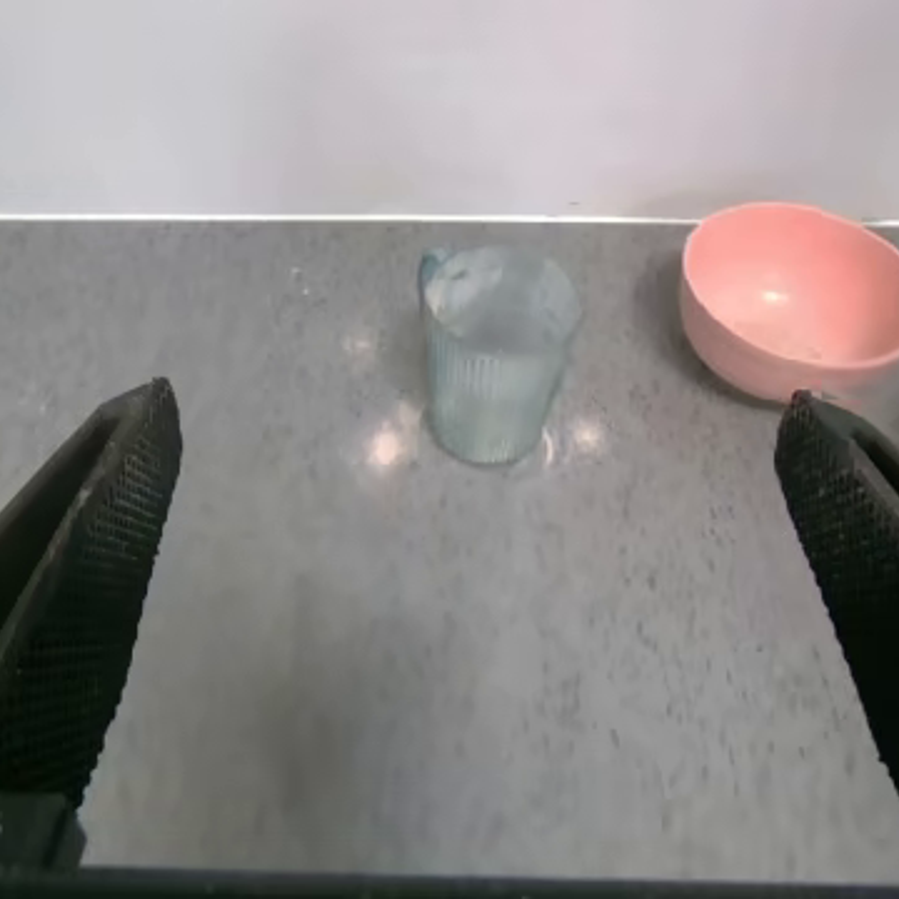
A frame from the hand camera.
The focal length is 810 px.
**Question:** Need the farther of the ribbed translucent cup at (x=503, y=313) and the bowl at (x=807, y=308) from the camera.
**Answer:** the bowl

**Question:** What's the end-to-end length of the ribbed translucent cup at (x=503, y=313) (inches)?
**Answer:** 4.9 inches

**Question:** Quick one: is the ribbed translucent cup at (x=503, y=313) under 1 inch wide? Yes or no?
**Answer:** no

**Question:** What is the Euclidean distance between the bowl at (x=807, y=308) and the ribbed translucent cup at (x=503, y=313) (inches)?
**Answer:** 9.1 inches

